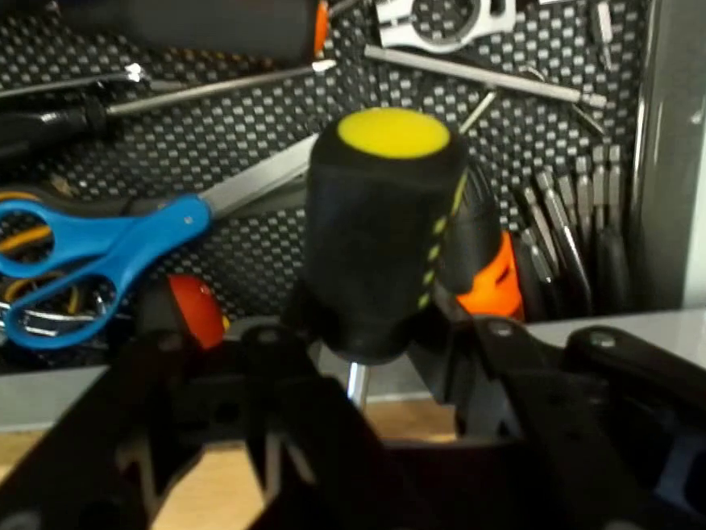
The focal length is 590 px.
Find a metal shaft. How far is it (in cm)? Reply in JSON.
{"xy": [516, 83], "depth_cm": 24.5}
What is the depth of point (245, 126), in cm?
26.3
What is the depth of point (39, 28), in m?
0.249
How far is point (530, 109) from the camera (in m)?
0.251
